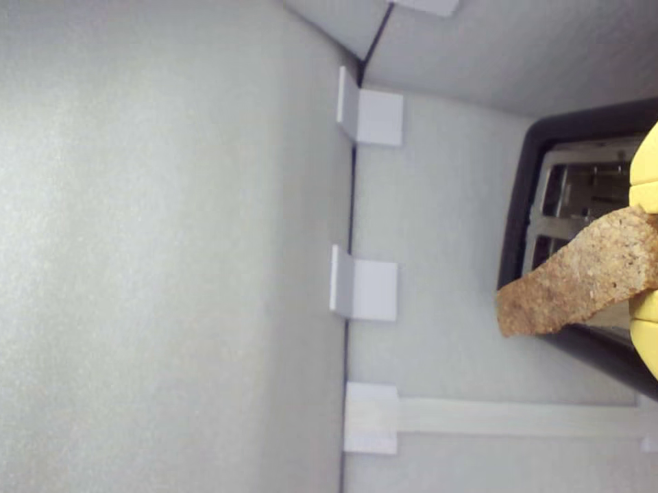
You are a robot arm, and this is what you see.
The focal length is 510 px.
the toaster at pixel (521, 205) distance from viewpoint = 0.568m.
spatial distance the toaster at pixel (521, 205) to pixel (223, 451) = 0.401m.
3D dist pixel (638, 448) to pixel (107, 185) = 0.707m.
